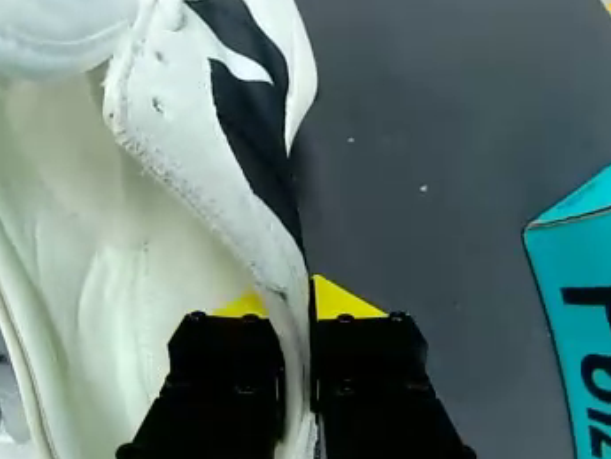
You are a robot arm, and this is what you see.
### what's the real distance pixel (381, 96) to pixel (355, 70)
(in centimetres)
2.8 centimetres

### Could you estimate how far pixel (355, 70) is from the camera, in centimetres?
25.7 centimetres

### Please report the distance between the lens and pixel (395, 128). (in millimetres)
255 millimetres

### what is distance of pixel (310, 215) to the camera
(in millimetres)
246 millimetres

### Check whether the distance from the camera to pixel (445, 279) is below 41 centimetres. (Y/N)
Y

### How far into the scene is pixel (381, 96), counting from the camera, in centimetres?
25.7 centimetres

